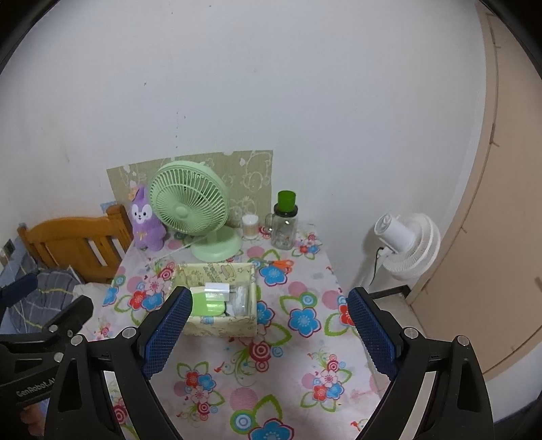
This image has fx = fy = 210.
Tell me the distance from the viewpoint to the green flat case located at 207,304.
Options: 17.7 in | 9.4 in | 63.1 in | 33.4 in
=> 17.7 in
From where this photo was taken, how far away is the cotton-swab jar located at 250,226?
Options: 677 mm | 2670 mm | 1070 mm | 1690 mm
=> 677 mm
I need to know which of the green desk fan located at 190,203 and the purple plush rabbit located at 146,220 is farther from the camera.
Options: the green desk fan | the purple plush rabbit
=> the purple plush rabbit
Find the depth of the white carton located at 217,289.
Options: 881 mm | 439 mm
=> 439 mm
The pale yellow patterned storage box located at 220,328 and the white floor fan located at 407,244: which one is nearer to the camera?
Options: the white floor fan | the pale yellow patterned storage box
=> the pale yellow patterned storage box
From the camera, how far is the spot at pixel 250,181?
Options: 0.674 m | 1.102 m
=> 0.674 m
